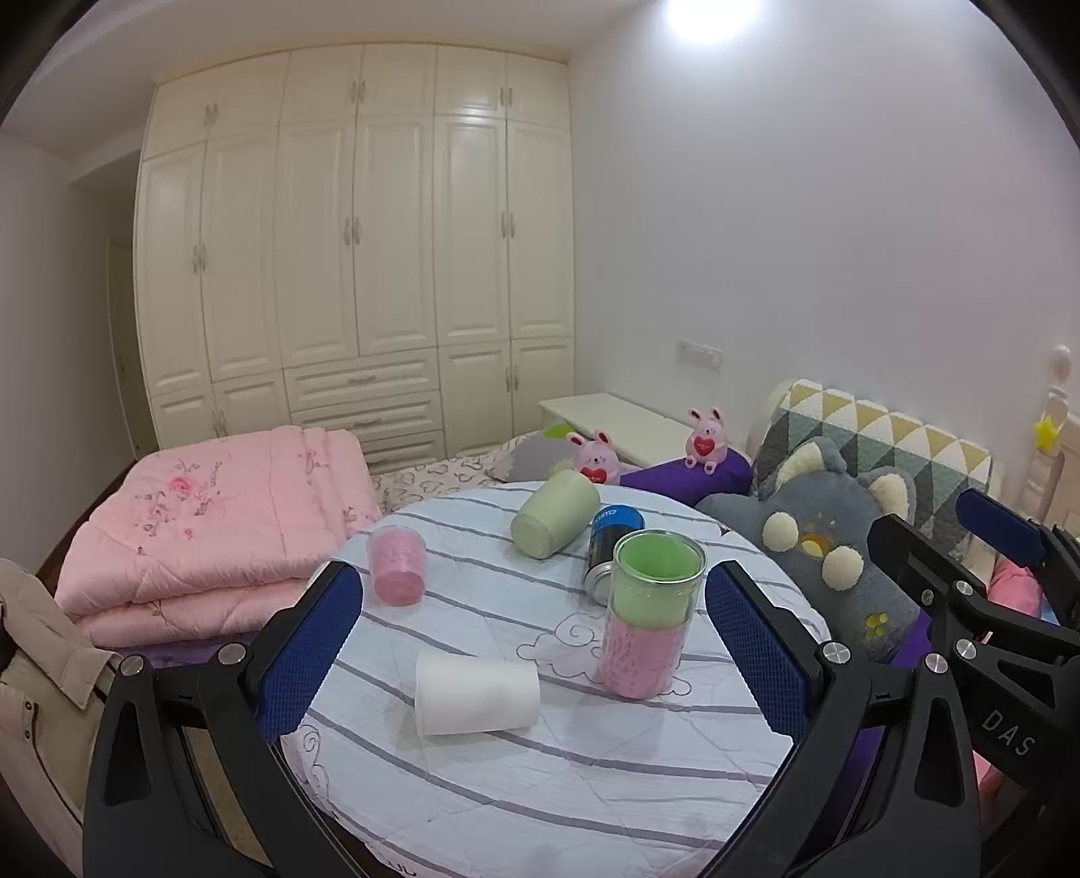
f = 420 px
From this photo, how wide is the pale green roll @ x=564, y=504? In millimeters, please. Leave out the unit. 73
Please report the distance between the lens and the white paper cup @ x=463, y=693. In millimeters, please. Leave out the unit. 245
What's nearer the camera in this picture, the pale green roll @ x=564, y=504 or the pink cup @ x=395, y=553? pink cup
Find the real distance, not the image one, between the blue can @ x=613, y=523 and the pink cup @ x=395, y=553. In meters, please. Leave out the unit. 0.236
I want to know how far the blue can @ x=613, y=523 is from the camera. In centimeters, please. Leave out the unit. 44.9
